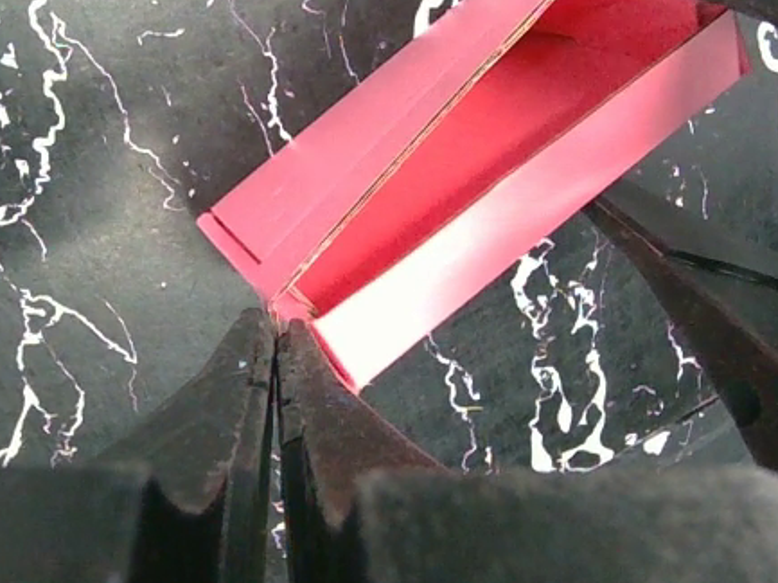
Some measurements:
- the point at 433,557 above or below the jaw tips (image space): Below.
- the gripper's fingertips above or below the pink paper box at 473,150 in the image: Below.
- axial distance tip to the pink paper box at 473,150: 54 mm.
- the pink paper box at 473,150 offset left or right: Right: 48 mm.
